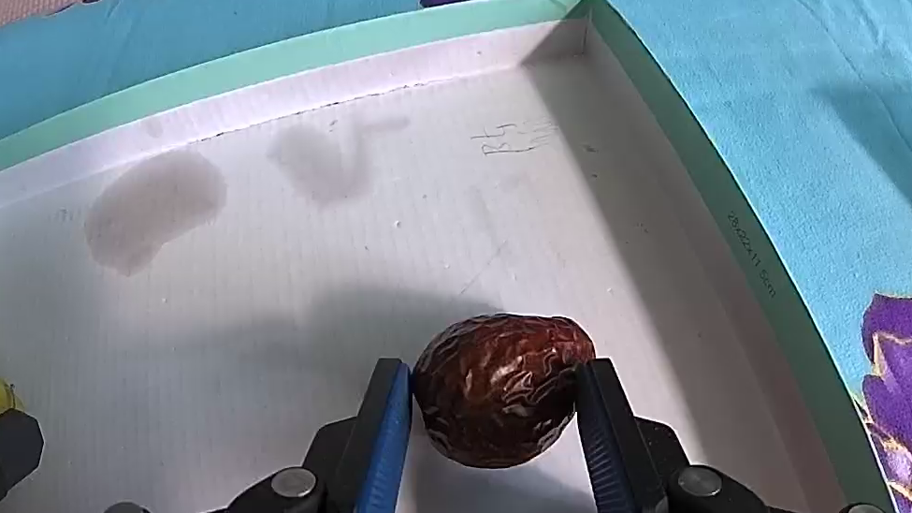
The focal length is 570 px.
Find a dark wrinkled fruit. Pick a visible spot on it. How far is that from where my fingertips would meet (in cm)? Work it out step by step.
Where the fingertips would meet: at (492, 386), depth ~ 12.9 cm
Dark wrinkled fruit: at (493, 385), depth ~ 11.2 cm
Forward = object depth - fingertip depth = 11.2 - 12.9 = -1.7 cm
Right of the fingertips ~ 0.0 cm
Down from the fingertips ~ -0.5 cm
Distance = sqrt(forward**2 + right**2 + down**2) = sqrt((-1.7)**2 + 0.0**2 + (-0.5)**2) = 1.8 cm
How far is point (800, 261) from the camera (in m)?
0.159
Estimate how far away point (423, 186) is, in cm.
17.9
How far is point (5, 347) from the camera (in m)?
0.145
